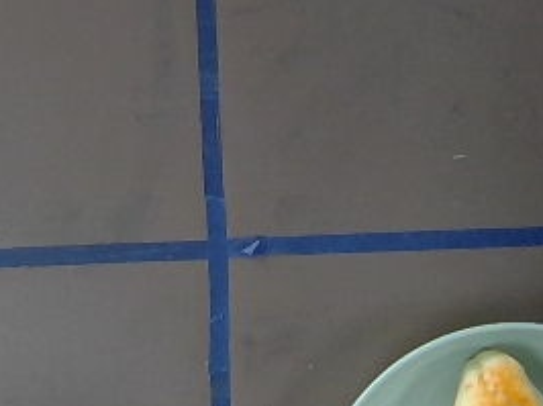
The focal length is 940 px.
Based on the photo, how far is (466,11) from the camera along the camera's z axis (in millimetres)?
481

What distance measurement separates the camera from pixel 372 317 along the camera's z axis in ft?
1.593

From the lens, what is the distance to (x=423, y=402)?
1.574ft

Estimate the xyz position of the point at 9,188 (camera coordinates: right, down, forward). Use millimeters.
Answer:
(-133, -7, 472)

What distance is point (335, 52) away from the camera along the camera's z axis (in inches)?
18.84

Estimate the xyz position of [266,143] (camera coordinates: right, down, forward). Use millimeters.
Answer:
(-3, -30, 479)

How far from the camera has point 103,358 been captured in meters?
0.479

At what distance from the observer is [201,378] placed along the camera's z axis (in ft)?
1.582

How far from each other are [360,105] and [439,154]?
0.157 ft

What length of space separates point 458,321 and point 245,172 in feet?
0.436

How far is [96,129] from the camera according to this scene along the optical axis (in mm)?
474

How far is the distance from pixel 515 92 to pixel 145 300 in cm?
21.6

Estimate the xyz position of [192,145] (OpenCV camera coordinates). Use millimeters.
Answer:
(-40, -29, 477)

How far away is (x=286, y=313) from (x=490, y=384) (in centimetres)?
10.5

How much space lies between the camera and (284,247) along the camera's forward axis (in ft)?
1.579

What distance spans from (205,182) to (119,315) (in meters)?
0.080

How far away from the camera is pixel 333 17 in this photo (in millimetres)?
477

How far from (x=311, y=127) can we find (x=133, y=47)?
0.098 meters
